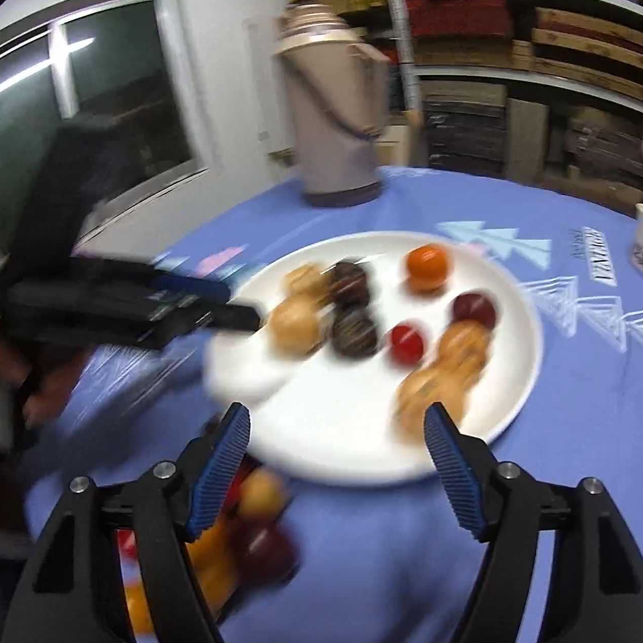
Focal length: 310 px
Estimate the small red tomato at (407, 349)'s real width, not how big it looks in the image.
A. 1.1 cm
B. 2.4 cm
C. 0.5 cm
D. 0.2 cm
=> B.
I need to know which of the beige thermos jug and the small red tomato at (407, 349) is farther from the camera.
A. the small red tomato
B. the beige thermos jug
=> B.
